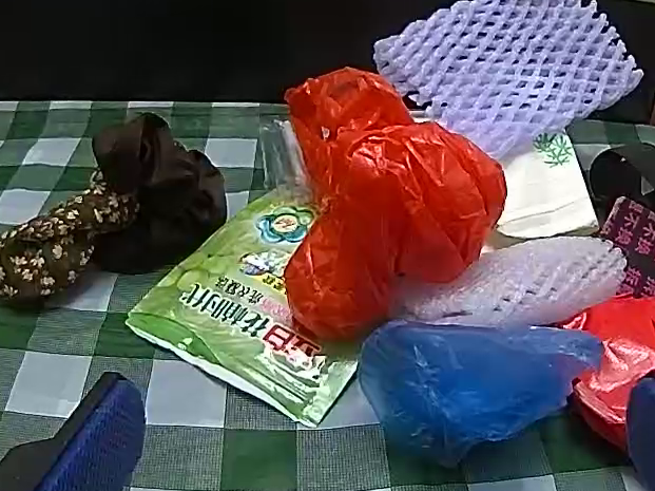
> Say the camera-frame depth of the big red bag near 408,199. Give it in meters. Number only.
0.217
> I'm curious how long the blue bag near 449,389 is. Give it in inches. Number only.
2.5
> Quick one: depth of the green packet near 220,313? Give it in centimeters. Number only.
25.7
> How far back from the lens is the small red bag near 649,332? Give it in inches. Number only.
9.0
